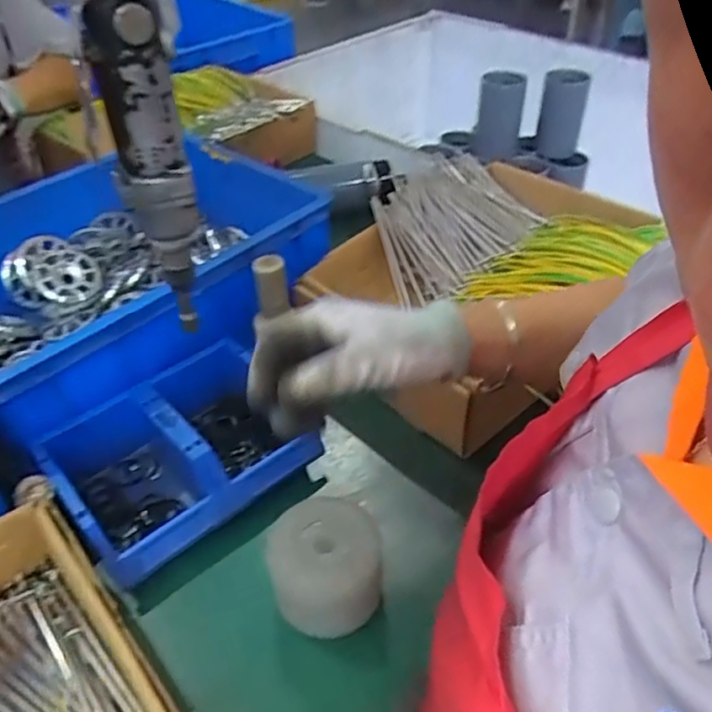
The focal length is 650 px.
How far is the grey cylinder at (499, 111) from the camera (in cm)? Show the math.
Edges: (505, 70), (493, 161)
Actual span ≈ 15.3 cm
Apparent span = √((505 - 493)² + (161 - 70)²) = 92 px
Depth = focal length · actual span / apparent span = 650 · 15.3 / 92 = 108.1 cm
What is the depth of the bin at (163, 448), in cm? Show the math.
Edges: (114, 580), (319, 435)
Actual span ≈ 23.3 cm
Apparent span = √((319 - 114)² + (580 - 435)²) = 251 px
Depth = focal length · actual span / apparent span = 650 · 23.3 / 251 = 60.3 cm
